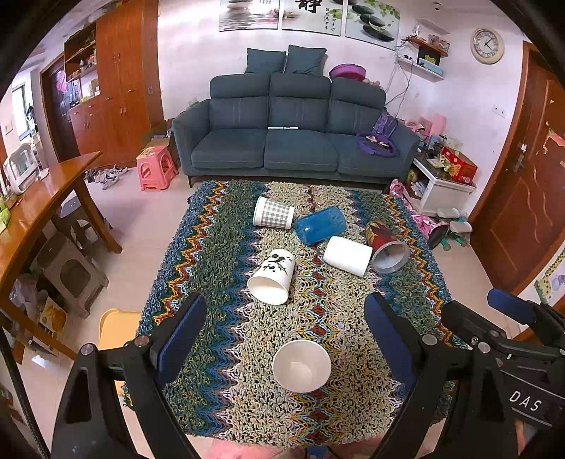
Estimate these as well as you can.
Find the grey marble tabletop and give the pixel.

Grey marble tabletop not found

The spot at pixel 267,157 nearer to the lens than the tabletop? True or false?

False

Please report the distance between the lens and the spot at pixel 263,394.

0.256 m

